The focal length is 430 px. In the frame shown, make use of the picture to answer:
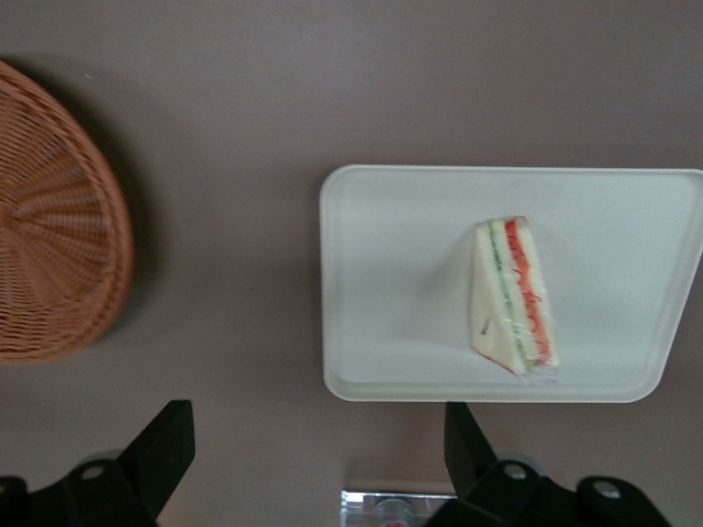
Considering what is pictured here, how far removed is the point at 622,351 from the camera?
469 mm

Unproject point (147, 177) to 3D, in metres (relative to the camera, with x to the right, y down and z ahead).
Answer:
(-0.198, -0.088, 0.405)

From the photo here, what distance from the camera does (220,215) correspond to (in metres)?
0.419

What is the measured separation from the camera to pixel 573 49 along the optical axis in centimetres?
36.1

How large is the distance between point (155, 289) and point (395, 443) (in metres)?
0.333

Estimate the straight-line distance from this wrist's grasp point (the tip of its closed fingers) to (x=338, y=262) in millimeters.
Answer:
278

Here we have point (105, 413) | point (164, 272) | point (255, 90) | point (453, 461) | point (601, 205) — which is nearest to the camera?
point (453, 461)

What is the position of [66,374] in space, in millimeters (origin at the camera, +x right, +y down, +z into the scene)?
(-334, 123, 491)

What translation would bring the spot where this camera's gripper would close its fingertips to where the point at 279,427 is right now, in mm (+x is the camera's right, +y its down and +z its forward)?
(-79, 140, 351)

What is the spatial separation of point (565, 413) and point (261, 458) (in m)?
0.373

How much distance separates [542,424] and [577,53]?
1.310ft

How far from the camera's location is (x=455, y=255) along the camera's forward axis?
0.431m

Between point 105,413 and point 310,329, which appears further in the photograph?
point 105,413

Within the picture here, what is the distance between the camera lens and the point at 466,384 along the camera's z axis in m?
0.489

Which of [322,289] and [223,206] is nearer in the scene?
[223,206]

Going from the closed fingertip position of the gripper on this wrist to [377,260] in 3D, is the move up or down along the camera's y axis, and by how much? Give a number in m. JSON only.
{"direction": "up", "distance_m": 0.061}

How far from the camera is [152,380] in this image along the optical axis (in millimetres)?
492

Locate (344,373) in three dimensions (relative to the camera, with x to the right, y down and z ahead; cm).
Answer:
(-1.2, 11.9, 48.6)

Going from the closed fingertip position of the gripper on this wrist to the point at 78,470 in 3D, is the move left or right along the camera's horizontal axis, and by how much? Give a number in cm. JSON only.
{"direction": "left", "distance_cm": 5.5}

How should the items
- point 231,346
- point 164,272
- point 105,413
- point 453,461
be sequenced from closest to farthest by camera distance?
point 453,461 → point 164,272 → point 231,346 → point 105,413

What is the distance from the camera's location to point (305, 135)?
39.1 centimetres

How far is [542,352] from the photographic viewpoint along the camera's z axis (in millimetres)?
358

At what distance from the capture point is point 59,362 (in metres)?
0.485

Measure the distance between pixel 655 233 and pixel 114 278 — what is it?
1.695 ft

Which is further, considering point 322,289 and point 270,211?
point 322,289

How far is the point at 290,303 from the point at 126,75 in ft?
0.851

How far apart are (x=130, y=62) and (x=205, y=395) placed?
35.5 cm
